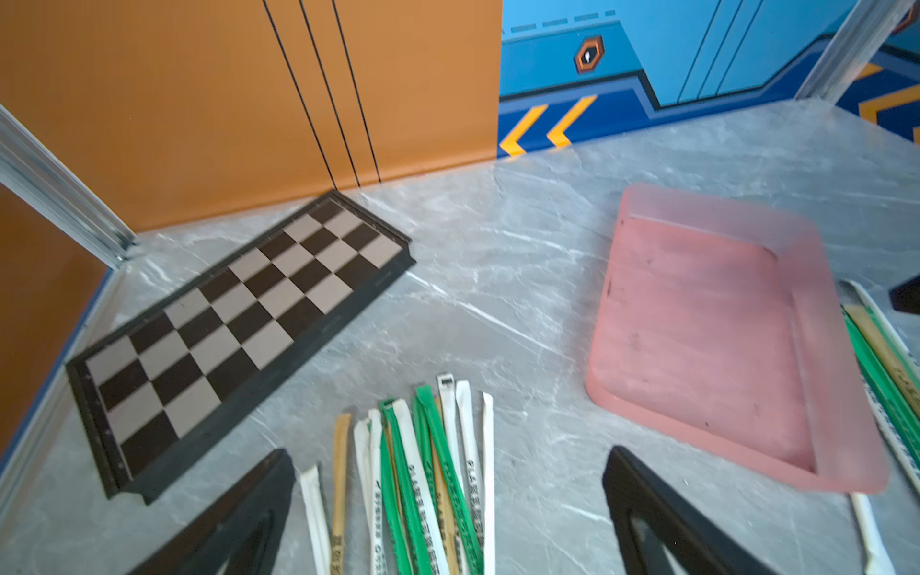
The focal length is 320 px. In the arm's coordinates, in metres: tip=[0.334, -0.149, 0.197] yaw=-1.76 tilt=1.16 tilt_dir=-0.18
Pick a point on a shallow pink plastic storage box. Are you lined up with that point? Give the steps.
Shallow pink plastic storage box: at (723, 360)
Spot straight below the gripper: (461, 526)
Error right in the picture ≈ 0.250 m
Error up in the picture ≈ 0.116 m
Picture right, in the arm's axes = (cos(yaw), sin(yaw)) = (cos(-1.76), sin(-1.76)) = (-0.188, -0.982)
Picture up, in the arm's axes = (-sin(yaw), cos(yaw)) = (0.982, -0.188)
Move = error right × picture right + error up × picture up = 0.250 × (-0.188, -0.982) + 0.116 × (0.982, -0.188) = (0.067, -0.267) m
Target = tip + move = (0.334, -0.149) + (0.067, -0.267) = (0.401, -0.416) m
Length of the move = √(0.067² + (-0.267)²) = 0.275 m
Lined up (within 0.02 m)? 0.275 ≥ 0.02, so no
